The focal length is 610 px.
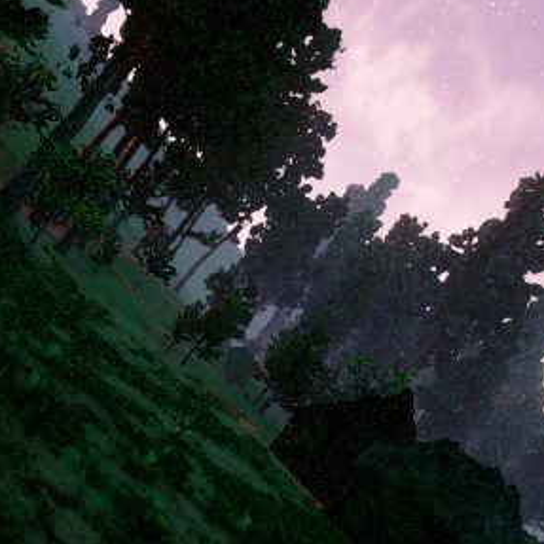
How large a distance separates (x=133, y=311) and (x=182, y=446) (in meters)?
34.6

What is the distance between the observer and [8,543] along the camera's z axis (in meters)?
5.43

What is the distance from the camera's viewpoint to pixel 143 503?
928 cm

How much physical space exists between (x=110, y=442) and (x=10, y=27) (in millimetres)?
18323

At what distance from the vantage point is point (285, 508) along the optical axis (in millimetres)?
19177

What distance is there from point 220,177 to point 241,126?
25.6m

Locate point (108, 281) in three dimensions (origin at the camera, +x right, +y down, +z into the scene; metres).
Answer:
(-13.82, 0.93, 50.63)

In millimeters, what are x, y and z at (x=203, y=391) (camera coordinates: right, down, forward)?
(-3609, 6264, 30885)

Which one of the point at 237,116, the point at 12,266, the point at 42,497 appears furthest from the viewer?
the point at 237,116

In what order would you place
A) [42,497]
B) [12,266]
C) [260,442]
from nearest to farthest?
[42,497] < [12,266] < [260,442]

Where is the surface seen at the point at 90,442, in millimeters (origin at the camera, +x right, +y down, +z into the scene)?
(-3315, 3080, 10371)

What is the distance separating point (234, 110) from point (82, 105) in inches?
553

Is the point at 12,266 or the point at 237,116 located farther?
the point at 237,116

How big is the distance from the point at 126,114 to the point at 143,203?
17.1 m

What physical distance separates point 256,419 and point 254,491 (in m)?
29.5

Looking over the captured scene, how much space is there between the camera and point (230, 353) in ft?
246

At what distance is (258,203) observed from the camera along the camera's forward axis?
80.6 m

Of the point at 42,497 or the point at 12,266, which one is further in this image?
the point at 12,266

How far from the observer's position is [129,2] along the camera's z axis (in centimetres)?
3900

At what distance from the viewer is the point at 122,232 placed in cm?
7875

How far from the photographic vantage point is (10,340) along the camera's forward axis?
11.6m

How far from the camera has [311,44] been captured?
7456 centimetres
